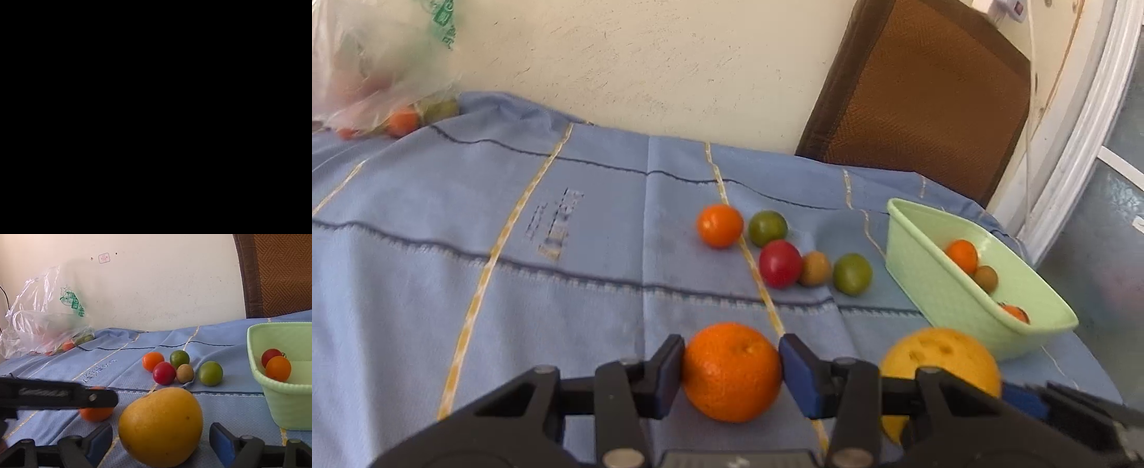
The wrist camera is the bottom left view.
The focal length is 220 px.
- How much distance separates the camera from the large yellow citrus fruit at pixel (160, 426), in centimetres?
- 12.2 cm
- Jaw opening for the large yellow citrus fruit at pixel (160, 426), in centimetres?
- 5.4 cm
